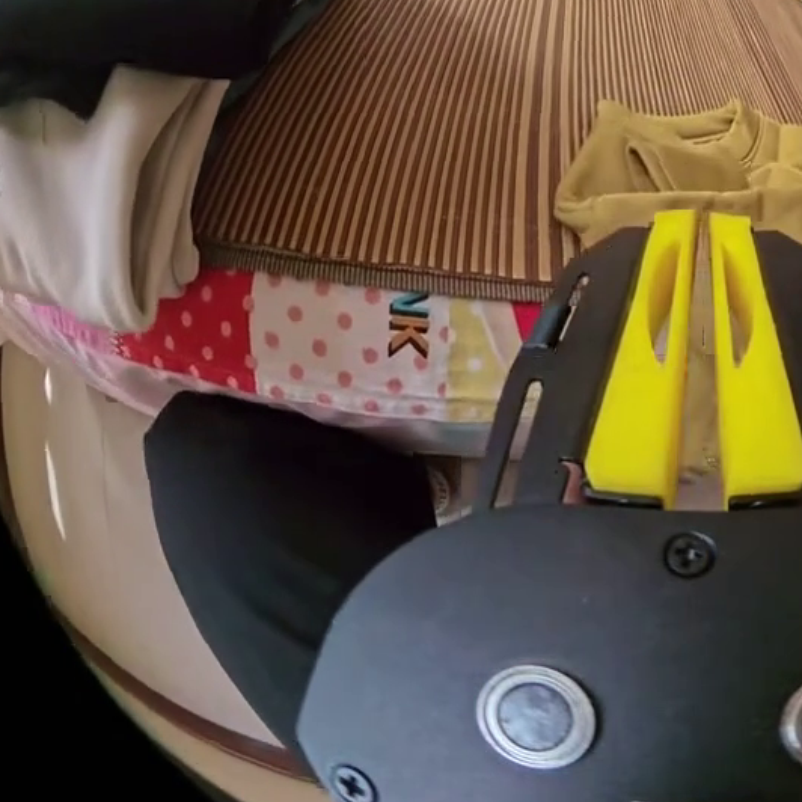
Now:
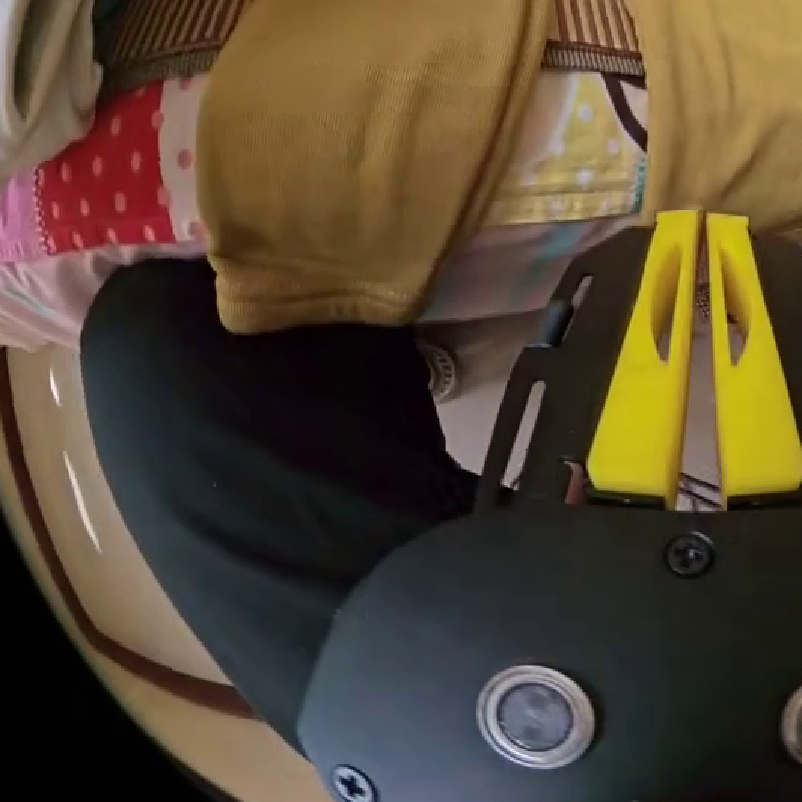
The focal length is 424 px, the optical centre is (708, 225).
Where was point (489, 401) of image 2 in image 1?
hidden
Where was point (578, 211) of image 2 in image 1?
hidden
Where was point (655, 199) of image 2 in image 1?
hidden
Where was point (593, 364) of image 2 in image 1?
on the gripper
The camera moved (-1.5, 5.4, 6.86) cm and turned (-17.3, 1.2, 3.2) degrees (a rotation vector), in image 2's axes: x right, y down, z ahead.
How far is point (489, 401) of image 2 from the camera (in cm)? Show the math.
Match in image 1: hidden, so can't triangulate
Depth ≈ 65.5 cm
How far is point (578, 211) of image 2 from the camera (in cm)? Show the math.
Match in image 1: hidden, so can't triangulate
Depth ≈ 21.6 cm
